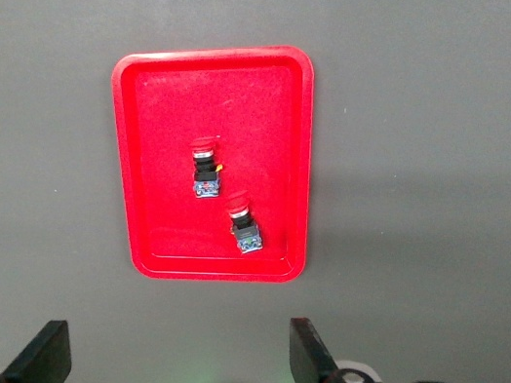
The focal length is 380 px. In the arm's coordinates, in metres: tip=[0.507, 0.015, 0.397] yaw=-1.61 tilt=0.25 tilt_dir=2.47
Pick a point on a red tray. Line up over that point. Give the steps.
Red tray: pixel (246, 96)
Going straight down, the gripper lands at: (239, 163)
Gap right in the picture ≈ 0.009 m
Gap up in the picture ≈ 0.093 m
Picture right, in the arm's axes = (cos(yaw), sin(yaw)) = (cos(-1.61), sin(-1.61)) = (-0.039, -0.999)
Picture up, in the arm's axes = (-sin(yaw), cos(yaw)) = (0.999, -0.039)
Move = gap right × picture right + gap up × picture up = 0.009 × (-0.039, -0.999) + 0.093 × (0.999, -0.039) = (0.093, -0.013) m
New position = tip + move = (0.507, 0.015) + (0.093, -0.013) = (0.600, 0.002) m
Length of the move = √(0.093² + (-0.013)²) = 0.094 m
Lined up before the move (within 0.02 m)? 0.094 ≥ 0.02, so no
